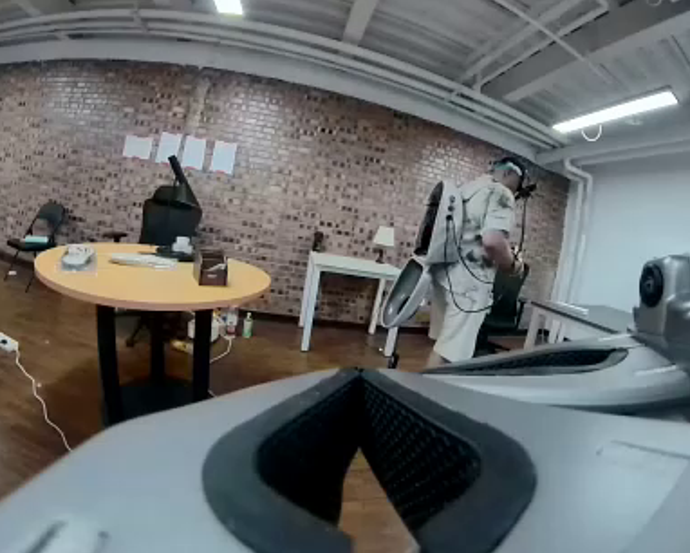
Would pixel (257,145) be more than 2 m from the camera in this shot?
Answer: yes
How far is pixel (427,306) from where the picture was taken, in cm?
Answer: 305.3 cm
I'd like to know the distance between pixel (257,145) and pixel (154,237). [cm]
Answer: 125.2 cm
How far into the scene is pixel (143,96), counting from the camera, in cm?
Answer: 201.0 cm
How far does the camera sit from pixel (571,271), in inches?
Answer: 123.3 in
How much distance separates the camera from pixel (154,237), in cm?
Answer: 199.8 cm
